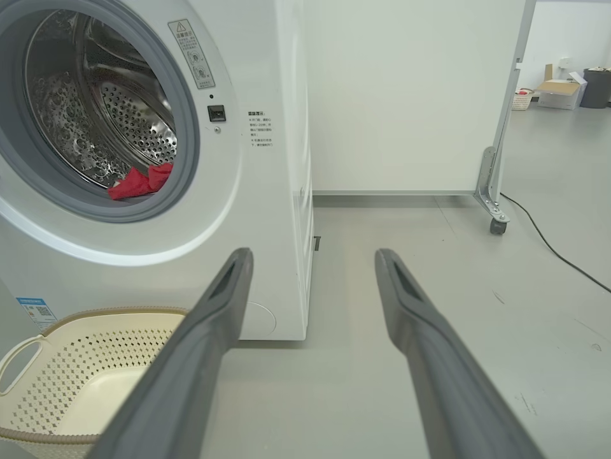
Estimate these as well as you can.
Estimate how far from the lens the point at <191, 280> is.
About 51.0 centimetres.
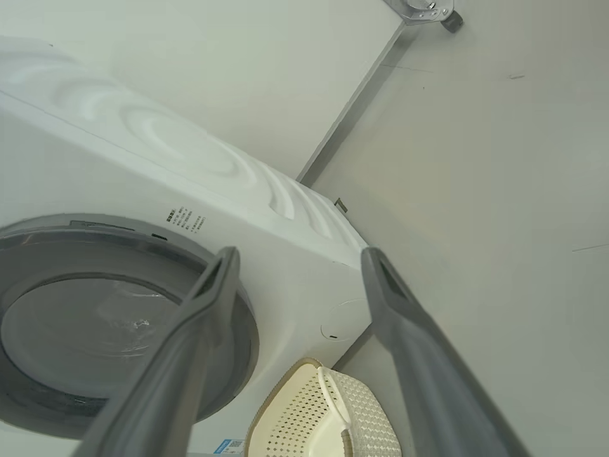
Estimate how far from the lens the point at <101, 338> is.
About 50.7 centimetres.
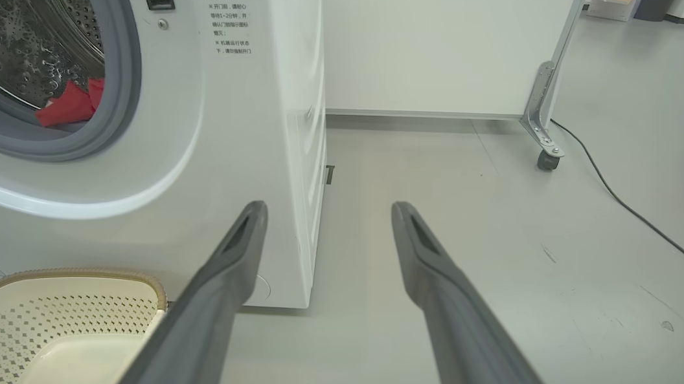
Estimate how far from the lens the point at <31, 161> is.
About 32.2 centimetres.
